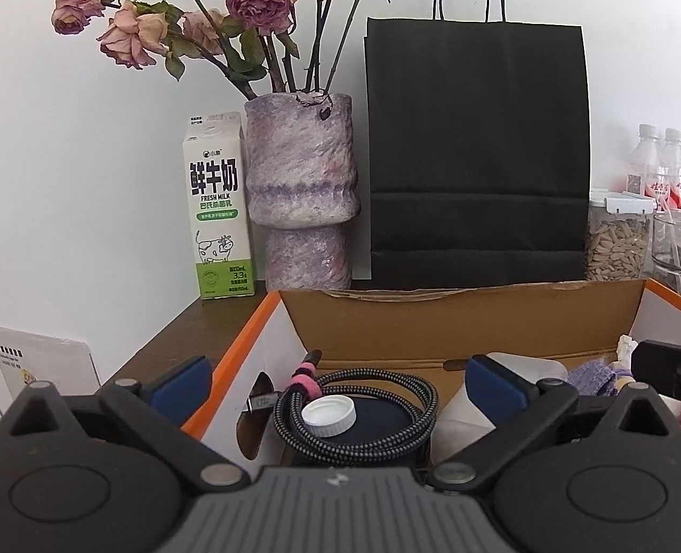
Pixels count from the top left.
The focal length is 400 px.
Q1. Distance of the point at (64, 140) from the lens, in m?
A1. 0.560 m.

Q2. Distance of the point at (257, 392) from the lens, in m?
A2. 0.220 m.

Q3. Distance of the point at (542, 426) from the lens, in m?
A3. 0.072 m.

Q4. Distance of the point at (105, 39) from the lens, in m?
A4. 0.278 m.

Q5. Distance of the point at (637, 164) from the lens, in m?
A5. 0.427 m.

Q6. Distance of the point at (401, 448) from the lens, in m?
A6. 0.173 m.

